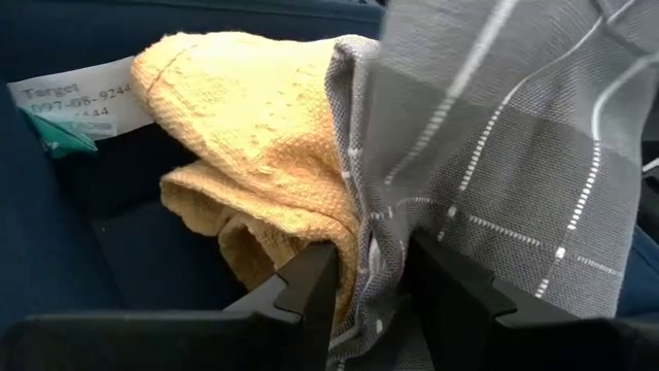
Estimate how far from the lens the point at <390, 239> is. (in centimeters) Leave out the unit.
9.7
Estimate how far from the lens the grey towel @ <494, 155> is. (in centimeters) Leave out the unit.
10.8
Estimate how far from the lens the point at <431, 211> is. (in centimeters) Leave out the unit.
11.3
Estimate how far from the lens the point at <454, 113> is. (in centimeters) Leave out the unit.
9.8
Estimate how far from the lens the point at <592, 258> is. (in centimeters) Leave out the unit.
10.4
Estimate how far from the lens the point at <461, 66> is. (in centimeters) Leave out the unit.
9.3
